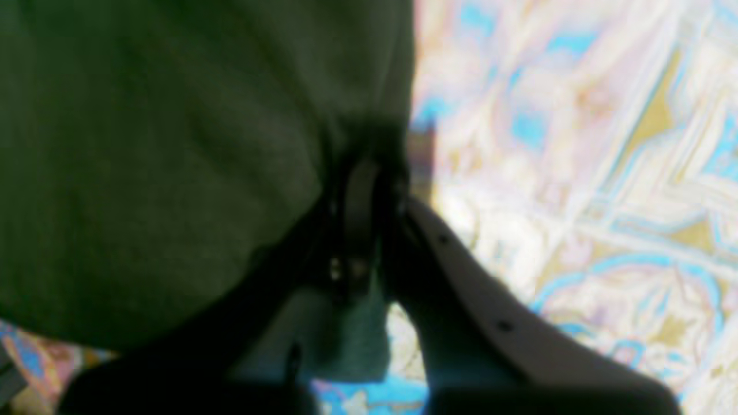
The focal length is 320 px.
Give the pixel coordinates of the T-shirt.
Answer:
[144,144]

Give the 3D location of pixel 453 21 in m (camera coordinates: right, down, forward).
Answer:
(0.027, -0.059, 0.098)

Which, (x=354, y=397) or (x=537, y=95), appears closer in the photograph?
(x=537, y=95)

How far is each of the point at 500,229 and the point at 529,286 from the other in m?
0.027

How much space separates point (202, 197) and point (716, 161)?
0.182 metres

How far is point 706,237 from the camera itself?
0.112 meters

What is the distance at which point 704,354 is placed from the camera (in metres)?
0.126

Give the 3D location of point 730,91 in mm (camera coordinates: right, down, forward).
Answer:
(115, -37, 98)

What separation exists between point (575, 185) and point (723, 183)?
0.163ft

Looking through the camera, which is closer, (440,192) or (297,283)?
(297,283)

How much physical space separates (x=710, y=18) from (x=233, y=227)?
6.72 inches

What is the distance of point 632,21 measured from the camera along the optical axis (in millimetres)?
95

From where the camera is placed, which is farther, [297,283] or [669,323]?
[669,323]

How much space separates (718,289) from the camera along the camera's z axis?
0.118 m

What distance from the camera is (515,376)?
47 mm

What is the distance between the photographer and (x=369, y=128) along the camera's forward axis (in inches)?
4.05

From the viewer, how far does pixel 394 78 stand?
0.099 metres

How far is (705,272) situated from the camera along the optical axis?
0.116 m
